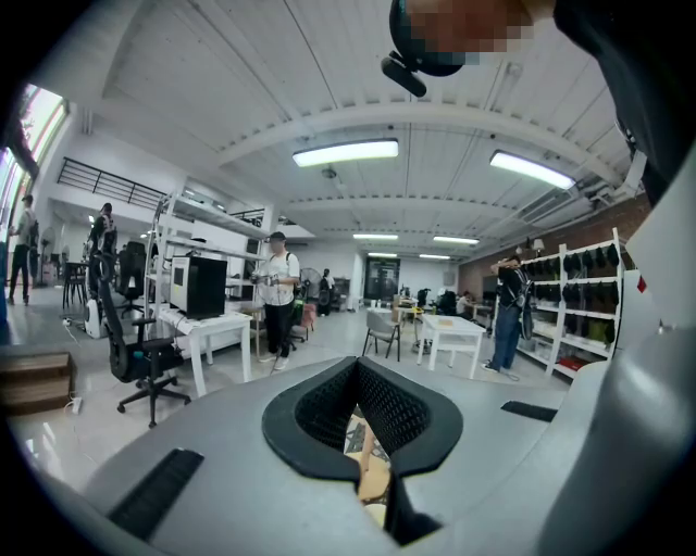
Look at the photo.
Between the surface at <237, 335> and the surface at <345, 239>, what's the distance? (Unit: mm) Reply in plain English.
Between the surface at <237, 335> and the surface at <345, 239>, the distance is 3953mm.
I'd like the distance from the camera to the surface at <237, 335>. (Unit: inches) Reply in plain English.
The surface at <237, 335> sits 80.1in from the camera.
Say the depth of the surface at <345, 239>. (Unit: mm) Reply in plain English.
The surface at <345, 239> has a depth from the camera of 5092mm.
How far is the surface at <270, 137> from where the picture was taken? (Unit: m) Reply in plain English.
The surface at <270, 137> has a depth from the camera of 1.445m.
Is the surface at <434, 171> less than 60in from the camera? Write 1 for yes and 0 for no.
0
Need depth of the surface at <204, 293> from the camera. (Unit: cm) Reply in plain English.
In camera coordinates, the surface at <204, 293> has a depth of 99.6cm.
